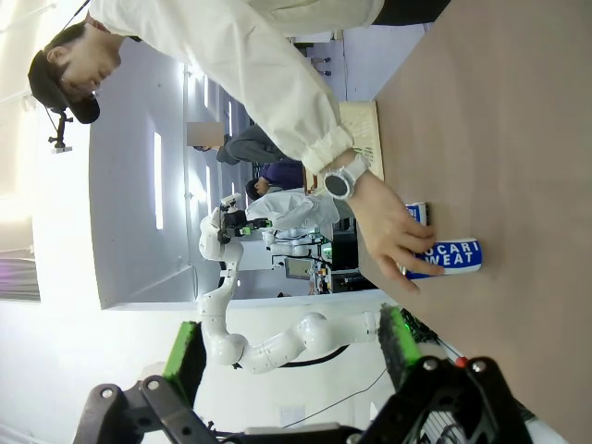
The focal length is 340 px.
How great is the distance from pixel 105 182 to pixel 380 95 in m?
2.293

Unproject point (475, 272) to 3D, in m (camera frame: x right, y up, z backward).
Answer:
(0.287, -0.070, -0.471)

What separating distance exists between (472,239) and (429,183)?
192 millimetres

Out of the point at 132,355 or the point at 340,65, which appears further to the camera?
the point at 340,65

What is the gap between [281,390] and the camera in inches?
84.70

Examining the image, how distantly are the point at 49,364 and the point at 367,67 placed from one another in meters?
4.376

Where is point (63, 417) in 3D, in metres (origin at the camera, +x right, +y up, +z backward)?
(-2.134, -1.736, -2.133)

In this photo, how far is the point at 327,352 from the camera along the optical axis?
108.0 centimetres

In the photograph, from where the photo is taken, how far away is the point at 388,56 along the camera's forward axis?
2.677 metres

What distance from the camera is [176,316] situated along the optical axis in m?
2.088

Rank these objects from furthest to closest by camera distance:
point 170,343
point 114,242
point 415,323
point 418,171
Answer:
point 114,242, point 170,343, point 415,323, point 418,171

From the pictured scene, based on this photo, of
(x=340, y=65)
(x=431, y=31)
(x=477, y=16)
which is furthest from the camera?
(x=340, y=65)

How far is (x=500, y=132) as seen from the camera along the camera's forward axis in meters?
0.370

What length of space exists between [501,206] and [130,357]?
247.7 cm

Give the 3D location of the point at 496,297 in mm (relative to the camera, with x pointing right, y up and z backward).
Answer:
(289, -99, -411)

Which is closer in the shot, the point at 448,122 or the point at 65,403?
the point at 448,122

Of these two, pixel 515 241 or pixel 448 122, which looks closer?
pixel 515 241

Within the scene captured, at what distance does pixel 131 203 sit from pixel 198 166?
197.4cm

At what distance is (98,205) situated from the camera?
2226 millimetres

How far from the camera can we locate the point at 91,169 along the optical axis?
2120mm

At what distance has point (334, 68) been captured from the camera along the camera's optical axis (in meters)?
5.474

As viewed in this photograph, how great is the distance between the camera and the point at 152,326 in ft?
6.891

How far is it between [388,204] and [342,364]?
1.992m
